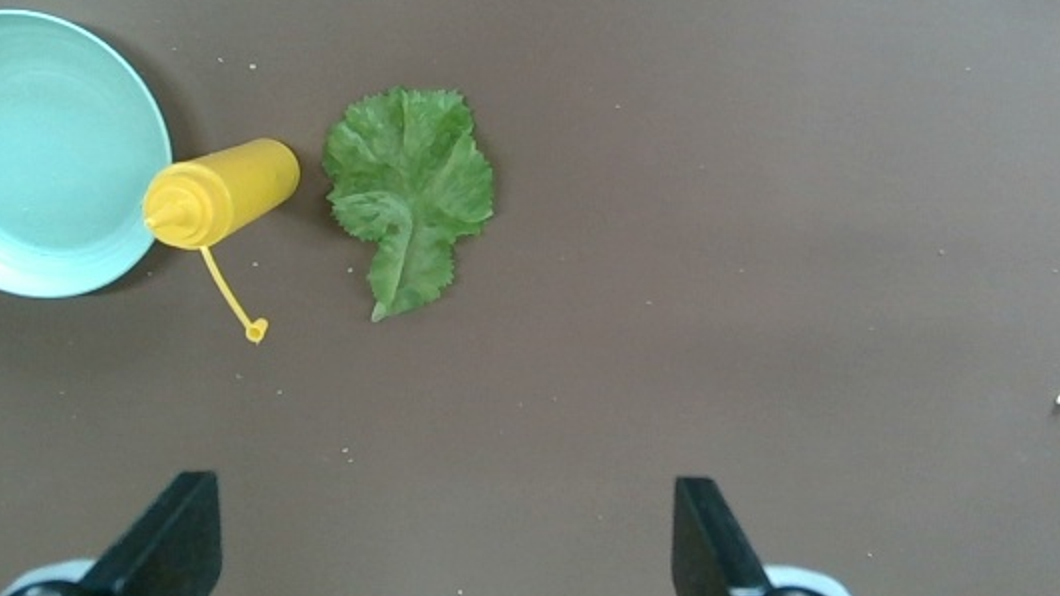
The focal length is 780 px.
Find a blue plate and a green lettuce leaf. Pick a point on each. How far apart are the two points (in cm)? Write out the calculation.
Blue plate: at (27, 141), depth ~ 54.3 cm
Green lettuce leaf: at (413, 189), depth ~ 54.1 cm
Difference across the image ~ 27.6 cm
Depth difference = 54.3 - 54.1 = 0.2 cm
Total distance = sqrt(difference across the image**2 + depth difference**2) = sqrt(27.6**2 + 0.2**2) = 27.6 cm
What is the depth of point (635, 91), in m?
0.54
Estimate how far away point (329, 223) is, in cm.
55.8
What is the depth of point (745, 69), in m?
0.53
